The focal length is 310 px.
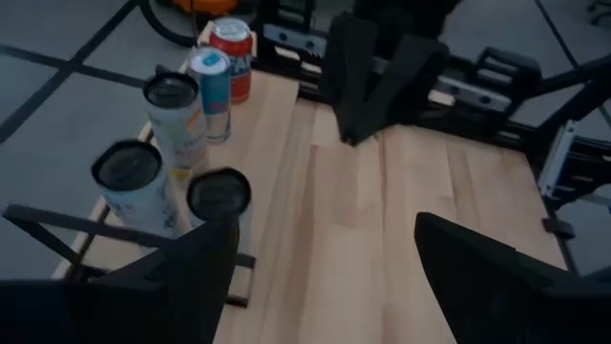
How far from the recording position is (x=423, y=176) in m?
0.58

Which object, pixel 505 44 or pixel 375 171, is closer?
pixel 375 171

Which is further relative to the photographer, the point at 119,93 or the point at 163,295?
the point at 119,93

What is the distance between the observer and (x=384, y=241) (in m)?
0.49

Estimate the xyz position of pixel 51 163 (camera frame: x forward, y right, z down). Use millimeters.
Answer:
(1257, -1056, -47)

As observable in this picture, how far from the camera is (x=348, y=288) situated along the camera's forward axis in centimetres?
43.6

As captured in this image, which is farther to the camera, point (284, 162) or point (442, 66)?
point (284, 162)

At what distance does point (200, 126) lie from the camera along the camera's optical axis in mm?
346

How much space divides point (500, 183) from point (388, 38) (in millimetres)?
547

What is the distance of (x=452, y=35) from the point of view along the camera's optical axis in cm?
265.7

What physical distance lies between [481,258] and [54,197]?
1.52 meters

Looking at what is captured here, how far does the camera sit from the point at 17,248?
3.495 ft

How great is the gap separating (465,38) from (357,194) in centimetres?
278.8

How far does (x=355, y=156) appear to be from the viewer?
0.58m

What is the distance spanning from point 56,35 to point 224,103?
186.4cm

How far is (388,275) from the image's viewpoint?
18.02 inches

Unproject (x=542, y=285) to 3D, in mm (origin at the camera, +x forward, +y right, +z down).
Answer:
(60, 46, 22)
